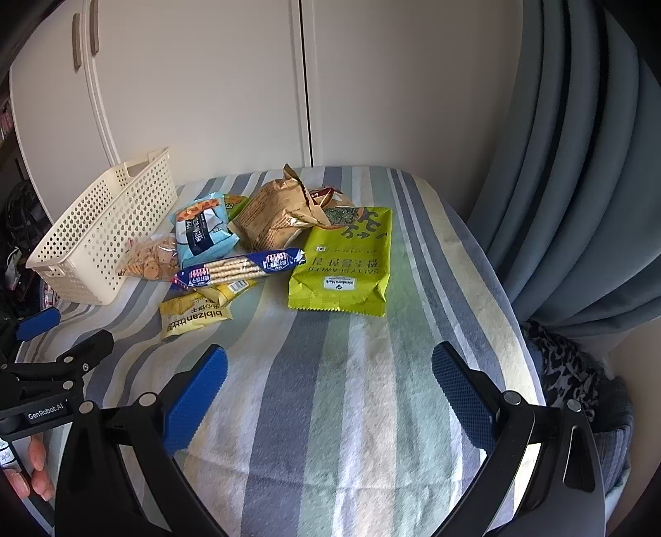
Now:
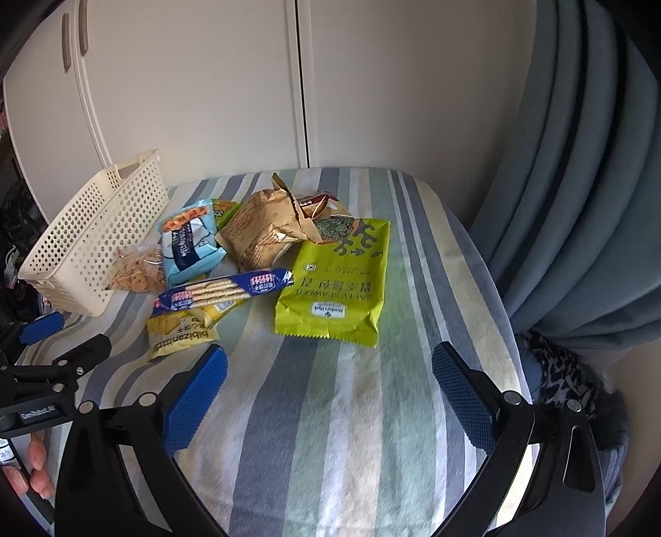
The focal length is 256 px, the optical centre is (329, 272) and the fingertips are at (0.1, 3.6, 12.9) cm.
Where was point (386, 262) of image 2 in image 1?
[389, 244]
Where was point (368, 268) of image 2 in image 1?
[373, 248]
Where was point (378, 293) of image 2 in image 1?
[384, 268]
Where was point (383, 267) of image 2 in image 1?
[388, 246]
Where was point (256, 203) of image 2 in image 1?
[269, 191]
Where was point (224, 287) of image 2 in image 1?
[241, 265]
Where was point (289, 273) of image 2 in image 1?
[302, 252]
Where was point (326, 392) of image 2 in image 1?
[340, 355]
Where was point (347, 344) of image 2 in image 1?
[357, 316]
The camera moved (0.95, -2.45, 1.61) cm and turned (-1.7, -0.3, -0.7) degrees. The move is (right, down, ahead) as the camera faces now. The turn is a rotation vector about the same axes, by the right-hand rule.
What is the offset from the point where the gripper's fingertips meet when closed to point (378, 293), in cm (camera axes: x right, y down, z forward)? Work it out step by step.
Same point in image 1: (384, 268)
Lens distortion: small
With the camera's turn undone = (384, 268) rotated by (1.7, 0.3, 0.7) degrees = (386, 261)
Shift in y = 261 − 293 = -32 px
Pixels from centre = 261 − 272 = -11 px
Depth = (focal length × move down − pixels from centre × move ahead) ÷ shift = (256 × (-2.45) − (-11) × 1.61) ÷ (-32) = (-627.2 − (-17.71)) ÷ (-32) = -609.49 ÷ (-32) = 19.0 cm
Right of the camera = (x − centre x) × depth ÷ focal length = (378 − 329) × 19.0 ÷ 256 = 3.6 cm
Down from the camera = (y − centre y) × depth ÷ focal length = (293 − 272) × 19.0 ÷ 256 = 1.6 cm
From the fingertips = (right, down, depth) − fingertips = (3.6, 1.6, 19.0) − (0.1, 3.6, 12.9) = (3.5, -2.0, 6.1) cm
Would the fingertips close on that exact spot? no
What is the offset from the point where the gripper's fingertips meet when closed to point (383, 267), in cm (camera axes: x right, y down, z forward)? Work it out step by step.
Same point in image 1: (388, 246)
Lens distortion: small
With the camera's turn undone = (388, 246) rotated by (1.7, 0.3, 0.7) degrees = (390, 239)
Shift in y = 239 − 267 = -28 px
Pixels from centre = 239 − 272 = -33 px
Depth = (focal length × move down − pixels from centre × move ahead) ÷ shift = (256 × (-2.45) − (-33) × 1.61) ÷ (-28) = (-627.2 − (-53.13)) ÷ (-28) = -574.07 ÷ (-28) = 20.5 cm
Right of the camera = (x − centre x) × depth ÷ focal length = (383 − 329) × 20.5 ÷ 256 = 4.3 cm
Down from the camera = (y − centre y) × depth ÷ focal length = (267 − 272) × 20.5 ÷ 256 = -0.4 cm
From the fingertips = (right, down, depth) − fingertips = (4.3, -0.4, 20.5) − (0.1, 3.6, 12.9) = (4.2, -4.0, 7.6) cm
Would the fingertips close on that exact spot? no
